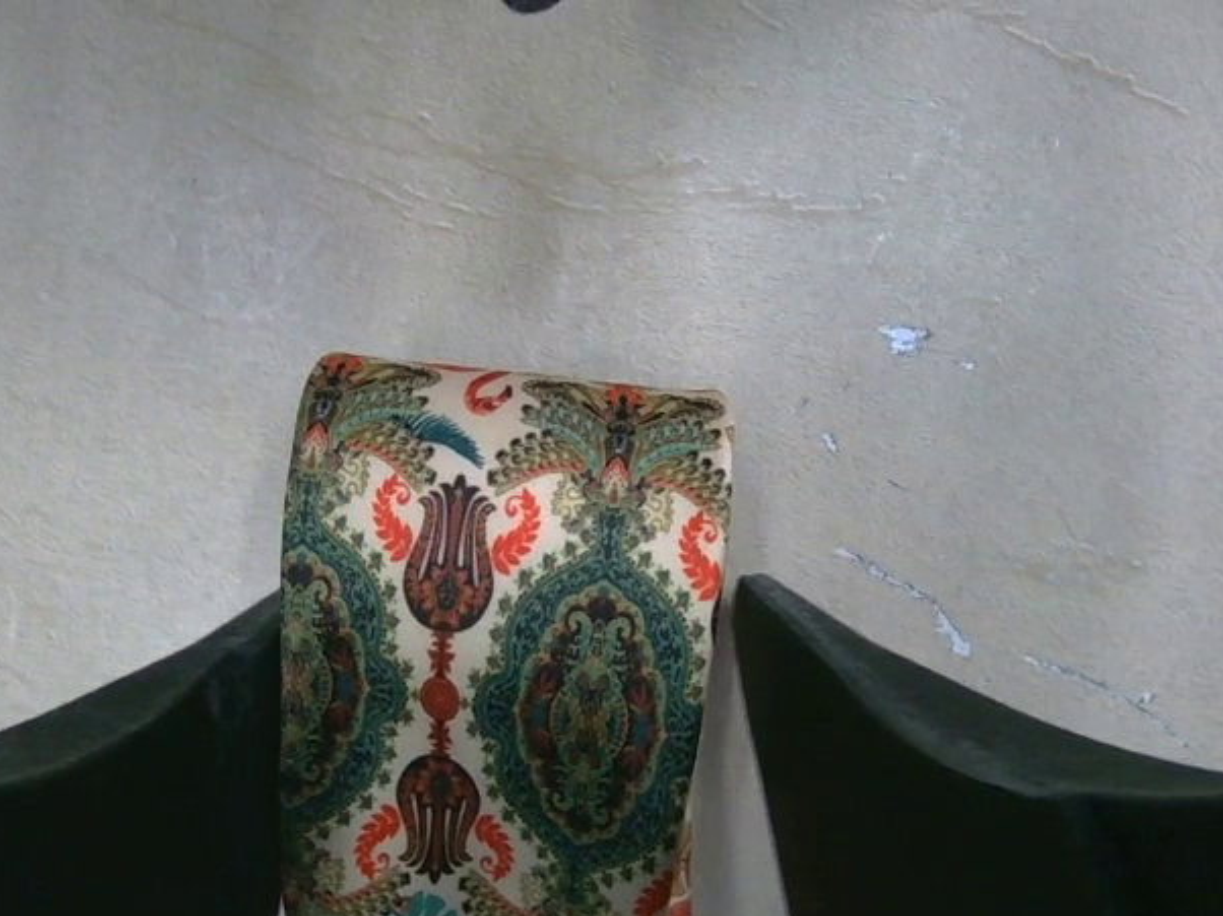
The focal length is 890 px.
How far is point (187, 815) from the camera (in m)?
0.087
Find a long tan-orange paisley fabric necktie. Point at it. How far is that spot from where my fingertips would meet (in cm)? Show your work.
Where the fingertips would meet: pixel (531, 592), depth ≈ 15.0 cm
Long tan-orange paisley fabric necktie: pixel (508, 496), depth ≈ 11.2 cm
Ahead = object depth - fingertip depth = 11.2 - 15.0 = -3.8 cm
Right of the fingertips ≈ -0.2 cm
Down from the fingertips ≈ -1.6 cm
Distance = sqrt(ahead^2 + right^2 + down^2) = sqrt((-3.8)^2 + (-0.2)^2 + (-1.6)^2) = 4.1 cm
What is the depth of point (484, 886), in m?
0.118
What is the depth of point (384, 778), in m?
0.117
